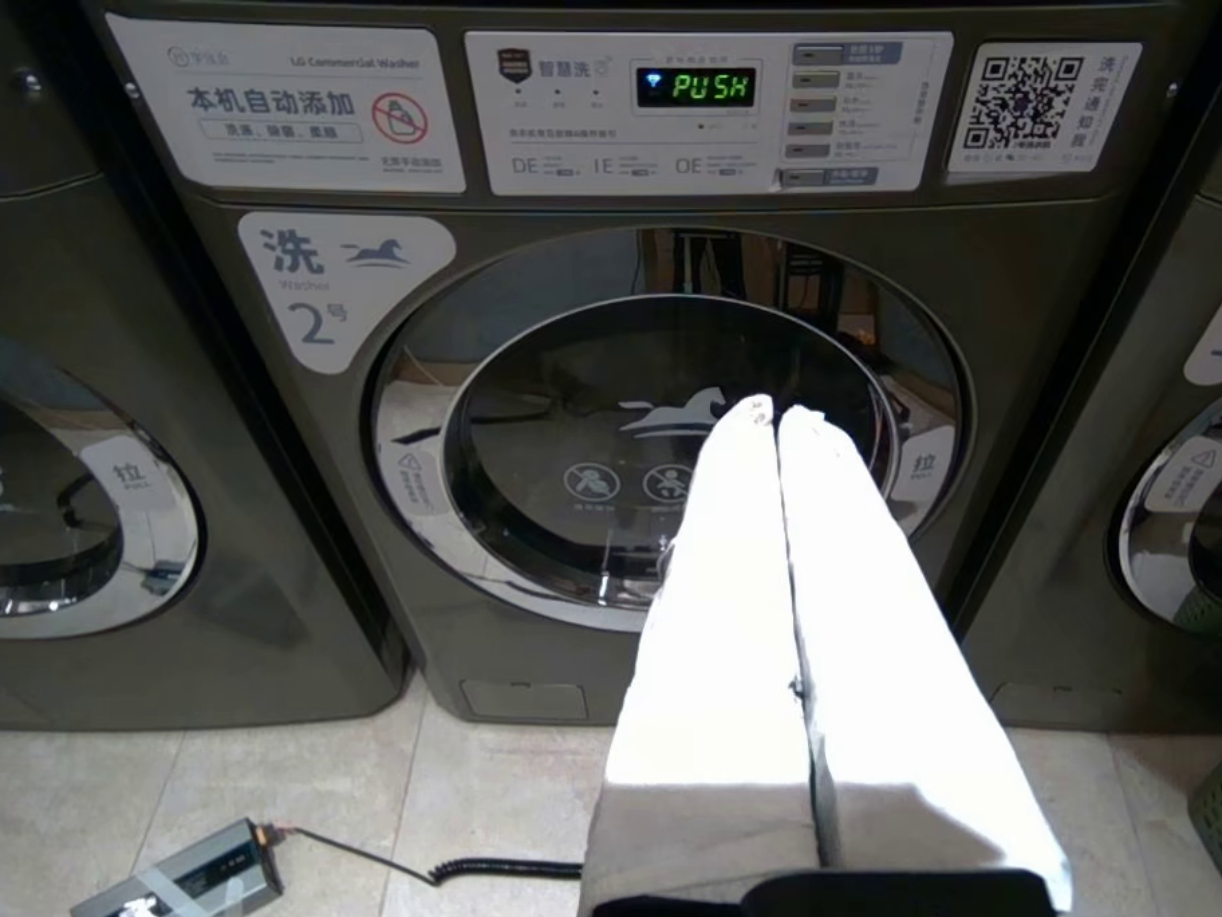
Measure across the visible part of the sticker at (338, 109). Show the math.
True size ≈ 18.1 cm
Edge pixels: (146, 99), (450, 115)
Apparent size = √((450 - 146)² + (115 - 99)²) = 304 px
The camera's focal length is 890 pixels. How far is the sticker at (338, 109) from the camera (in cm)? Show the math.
Distance from the camera = focal length · true size / apparent size = 890 · 18.1 / 304 = 53.0 cm
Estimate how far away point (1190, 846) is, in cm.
117.7
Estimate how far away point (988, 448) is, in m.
0.830
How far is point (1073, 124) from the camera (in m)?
0.561
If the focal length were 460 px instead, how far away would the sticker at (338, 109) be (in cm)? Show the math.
Distance from the camera = focal length · true size / apparent size = 460 · 18.1 / 304 = 27.4 cm
